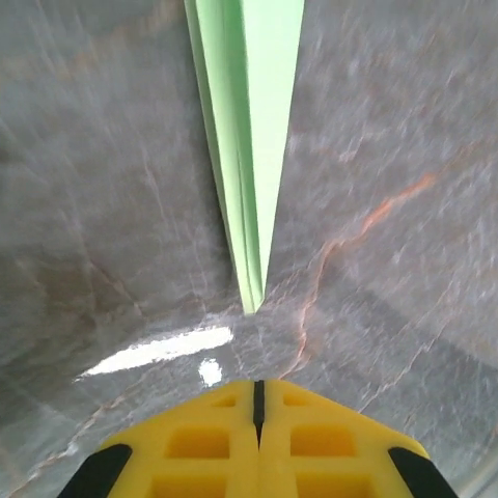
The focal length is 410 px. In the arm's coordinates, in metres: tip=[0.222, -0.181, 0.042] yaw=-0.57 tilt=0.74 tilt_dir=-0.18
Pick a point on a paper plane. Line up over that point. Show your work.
Paper plane: at (249, 136)
Going straight down, the gripper lands at: (183, 352)
Offset right in the picture ~ 0.021 m
Offset up in the picture ~ 0.061 m
Picture right, in the arm's axes = (cos(yaw), sin(yaw)) = (cos(-0.57), sin(-0.57)) = (0.842, -0.540)
Picture up, in the arm's axes = (-sin(yaw), cos(yaw)) = (0.540, 0.842)
Move = offset right * picture right + offset up * picture up = 0.021 * (0.842, -0.540) + 0.061 * (0.540, 0.842) = (0.051, 0.040) m
Target = tip + move = (0.222, -0.181) + (0.051, 0.040) = (0.273, -0.141) m
Length of the move = sqrt(0.051**2 + 0.040**2) = 0.065 m
Lined up already (within 0.02 m)? 0.065 >= 0.02, so no
